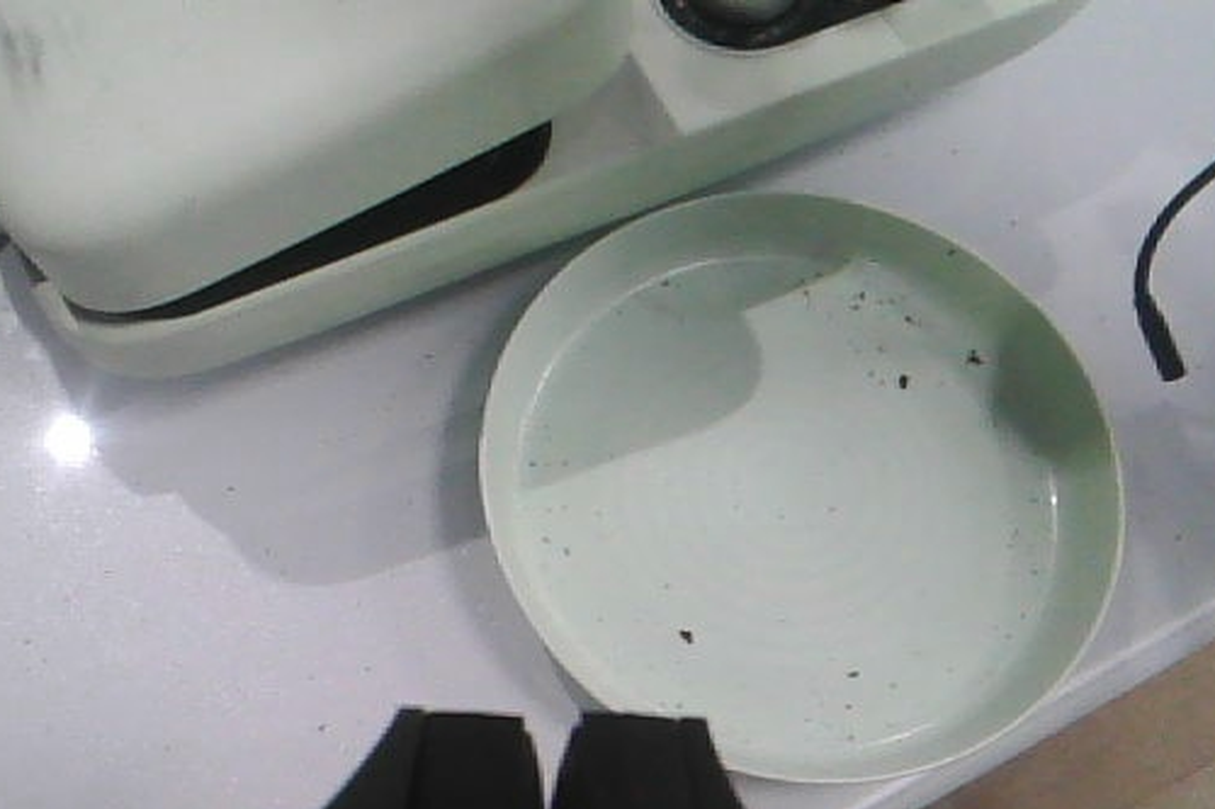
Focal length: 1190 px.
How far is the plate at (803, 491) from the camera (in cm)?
34.1
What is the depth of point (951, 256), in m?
0.38
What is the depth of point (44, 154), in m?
0.27
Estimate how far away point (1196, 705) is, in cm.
114.4
